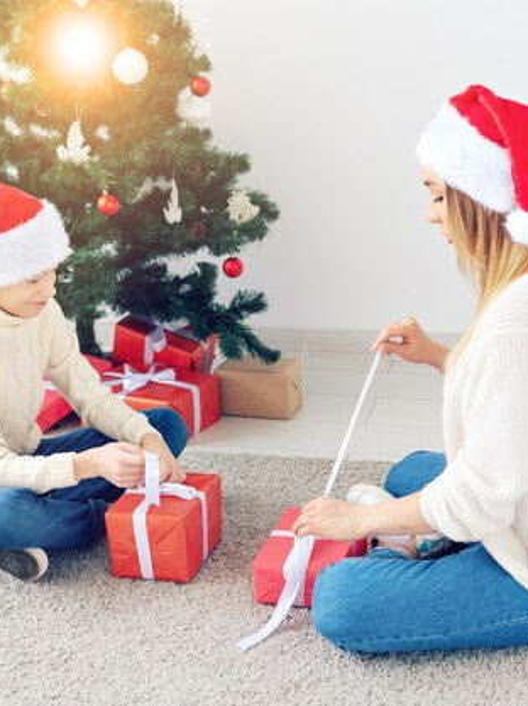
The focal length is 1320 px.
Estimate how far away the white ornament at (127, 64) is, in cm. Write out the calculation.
Edges: (129, 47), (129, 85)
True span ~ 7.5 cm
Span in pixels = 85 - 47 = 38 px
Depth = focal length * true span / span in pixels = 1320 * 7.5 / 38 = 260.5 cm
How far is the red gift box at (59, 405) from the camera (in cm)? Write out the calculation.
Edges: (101, 357), (41, 431)
True span ~ 20.7 cm
Span in pixels = sqrt((101 - 41)**2 + (431 - 357)**2) = 95 px
Depth = focal length * true span / span in pixels = 1320 * 20.7 / 95 = 287.6 cm
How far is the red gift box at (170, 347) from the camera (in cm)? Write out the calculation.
Edges: (113, 334), (214, 360)
True span ~ 23.4 cm
Span in pixels = sqrt((214 - 113)**2 + (360 - 334)**2) = 104 px
Depth = focal length * true span / span in pixels = 1320 * 23.4 / 104 = 297.0 cm
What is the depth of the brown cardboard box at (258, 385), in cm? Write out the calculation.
Edges: (218, 389), (302, 389)
True span ~ 18.7 cm
Span in pixels = 302 - 218 = 84 px
Depth = focal length * true span / span in pixels = 1320 * 18.7 / 84 = 293.9 cm
